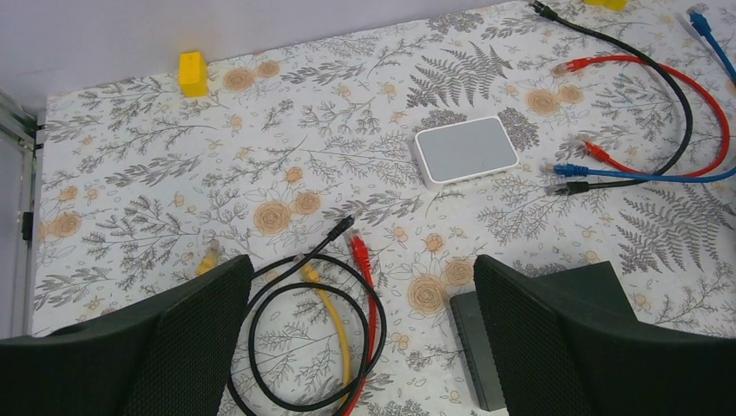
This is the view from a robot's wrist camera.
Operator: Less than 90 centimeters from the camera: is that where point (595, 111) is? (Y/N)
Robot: Y
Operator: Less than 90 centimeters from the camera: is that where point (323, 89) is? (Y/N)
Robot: Y
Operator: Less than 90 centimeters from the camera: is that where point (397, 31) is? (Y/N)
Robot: Y
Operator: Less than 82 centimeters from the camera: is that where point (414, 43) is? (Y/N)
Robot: Y
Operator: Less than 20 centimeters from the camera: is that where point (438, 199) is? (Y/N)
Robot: N
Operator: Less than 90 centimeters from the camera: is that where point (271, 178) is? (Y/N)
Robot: Y
